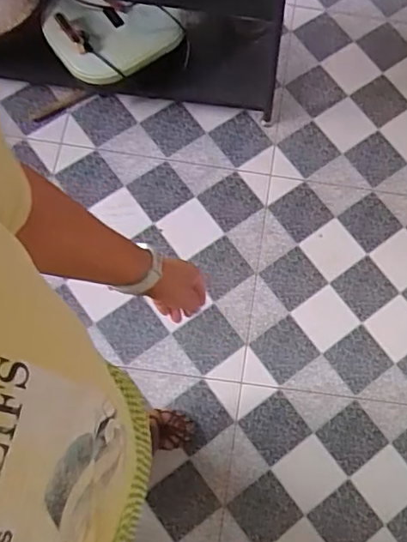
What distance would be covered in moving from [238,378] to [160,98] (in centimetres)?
81.8

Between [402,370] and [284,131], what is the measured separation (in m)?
0.765

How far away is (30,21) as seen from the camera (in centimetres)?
159.1

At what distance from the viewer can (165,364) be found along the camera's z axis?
142.7 cm

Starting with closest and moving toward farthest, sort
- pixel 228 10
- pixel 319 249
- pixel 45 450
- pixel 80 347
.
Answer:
pixel 45 450, pixel 80 347, pixel 228 10, pixel 319 249

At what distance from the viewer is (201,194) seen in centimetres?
155.7

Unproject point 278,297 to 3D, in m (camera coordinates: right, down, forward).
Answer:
(0.210, 0.074, 1.461)

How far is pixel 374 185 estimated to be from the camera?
152.9cm

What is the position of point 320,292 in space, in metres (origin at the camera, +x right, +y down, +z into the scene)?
(0.323, 0.062, 1.445)

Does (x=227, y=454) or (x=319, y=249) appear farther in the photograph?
(x=319, y=249)

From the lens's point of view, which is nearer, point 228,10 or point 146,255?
point 146,255

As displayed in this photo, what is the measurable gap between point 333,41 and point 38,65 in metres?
0.864

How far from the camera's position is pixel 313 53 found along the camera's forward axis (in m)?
1.656

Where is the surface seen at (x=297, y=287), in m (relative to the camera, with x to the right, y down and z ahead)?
(0.262, 0.048, 1.462)

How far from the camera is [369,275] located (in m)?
1.448

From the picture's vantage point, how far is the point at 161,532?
1.309 metres

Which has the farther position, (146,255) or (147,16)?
(147,16)

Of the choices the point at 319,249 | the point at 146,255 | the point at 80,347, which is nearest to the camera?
the point at 80,347

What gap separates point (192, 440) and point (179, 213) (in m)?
0.606

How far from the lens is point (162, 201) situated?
1557 millimetres

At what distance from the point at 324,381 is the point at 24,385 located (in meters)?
1.179

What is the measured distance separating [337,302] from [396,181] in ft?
1.334

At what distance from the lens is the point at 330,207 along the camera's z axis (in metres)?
1.528
